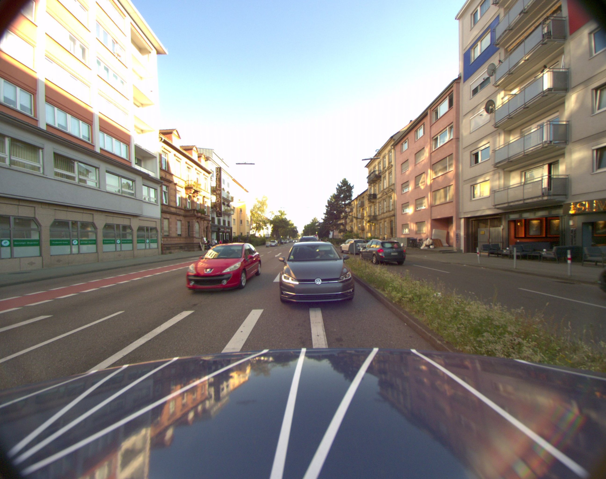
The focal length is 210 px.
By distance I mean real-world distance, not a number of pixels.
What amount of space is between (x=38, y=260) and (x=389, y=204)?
122 ft

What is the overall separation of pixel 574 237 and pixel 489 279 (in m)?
7.36

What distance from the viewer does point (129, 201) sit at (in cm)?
1873

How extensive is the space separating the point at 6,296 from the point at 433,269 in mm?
17848

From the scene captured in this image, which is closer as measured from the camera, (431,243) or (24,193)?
(24,193)

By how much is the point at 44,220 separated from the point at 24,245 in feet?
5.70

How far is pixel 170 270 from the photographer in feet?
43.3

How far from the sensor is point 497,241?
16.4m

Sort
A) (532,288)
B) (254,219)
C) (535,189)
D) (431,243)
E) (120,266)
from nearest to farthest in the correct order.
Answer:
(532,288) < (535,189) < (120,266) < (431,243) < (254,219)

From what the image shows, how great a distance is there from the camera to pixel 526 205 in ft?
42.4

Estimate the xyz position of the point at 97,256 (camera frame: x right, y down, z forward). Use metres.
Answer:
(-15.64, 1.13, 16.10)

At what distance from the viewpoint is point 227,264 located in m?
6.81

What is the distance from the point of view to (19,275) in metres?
11.1

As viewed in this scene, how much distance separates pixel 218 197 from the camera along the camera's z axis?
36338 millimetres

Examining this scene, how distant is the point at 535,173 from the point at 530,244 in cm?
455

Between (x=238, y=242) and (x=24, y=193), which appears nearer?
(x=24, y=193)

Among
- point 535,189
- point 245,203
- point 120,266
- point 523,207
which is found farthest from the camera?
point 245,203

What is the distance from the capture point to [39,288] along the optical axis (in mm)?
8801

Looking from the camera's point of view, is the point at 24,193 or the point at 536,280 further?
the point at 24,193

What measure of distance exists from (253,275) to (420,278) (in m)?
6.75

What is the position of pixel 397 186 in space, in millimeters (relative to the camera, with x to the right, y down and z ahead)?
(13941, -8322, 31866)

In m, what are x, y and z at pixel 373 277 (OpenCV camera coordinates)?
(2.37, 1.21, 7.24)

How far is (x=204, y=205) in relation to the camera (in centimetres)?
3404
